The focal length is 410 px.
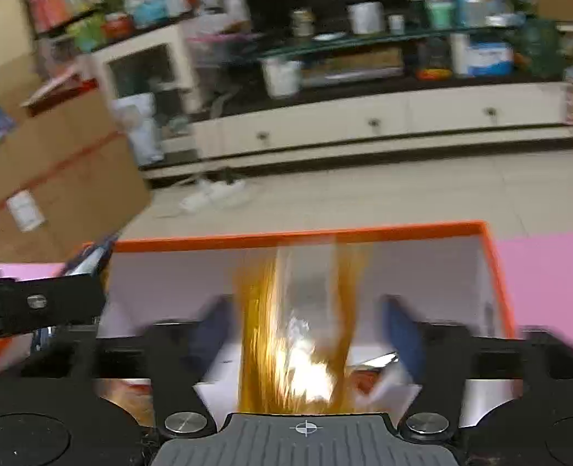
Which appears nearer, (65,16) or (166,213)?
(166,213)

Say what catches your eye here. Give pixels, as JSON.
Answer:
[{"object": "orange box", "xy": [303, 239]}, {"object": "golden-yellow snack pack", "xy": [298, 336]}]

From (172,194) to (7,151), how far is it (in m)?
0.702

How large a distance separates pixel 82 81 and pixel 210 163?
2.375 feet

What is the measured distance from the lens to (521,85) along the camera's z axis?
1.135 meters

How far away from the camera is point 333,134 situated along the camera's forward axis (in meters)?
1.414

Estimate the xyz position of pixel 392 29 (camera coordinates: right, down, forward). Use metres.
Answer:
(0.369, -0.715, 1.289)

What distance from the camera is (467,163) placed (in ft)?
4.300

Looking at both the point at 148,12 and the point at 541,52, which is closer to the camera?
the point at 541,52

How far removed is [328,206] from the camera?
4.271 feet

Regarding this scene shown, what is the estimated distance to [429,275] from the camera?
8.85 inches

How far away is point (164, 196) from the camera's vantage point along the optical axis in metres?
1.651

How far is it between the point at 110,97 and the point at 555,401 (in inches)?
74.46

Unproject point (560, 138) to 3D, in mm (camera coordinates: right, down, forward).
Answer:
(1013, -339, 1252)

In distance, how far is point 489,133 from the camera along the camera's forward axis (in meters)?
1.253

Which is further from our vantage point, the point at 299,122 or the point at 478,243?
the point at 299,122

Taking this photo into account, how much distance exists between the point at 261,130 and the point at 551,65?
1.056 meters

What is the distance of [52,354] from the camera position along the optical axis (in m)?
0.077
